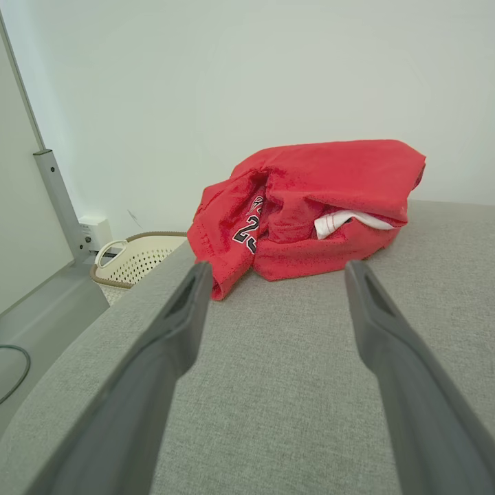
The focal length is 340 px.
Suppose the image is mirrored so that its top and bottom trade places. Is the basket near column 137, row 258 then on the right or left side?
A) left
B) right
A
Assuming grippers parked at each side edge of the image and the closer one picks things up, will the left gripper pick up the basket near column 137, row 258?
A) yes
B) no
A
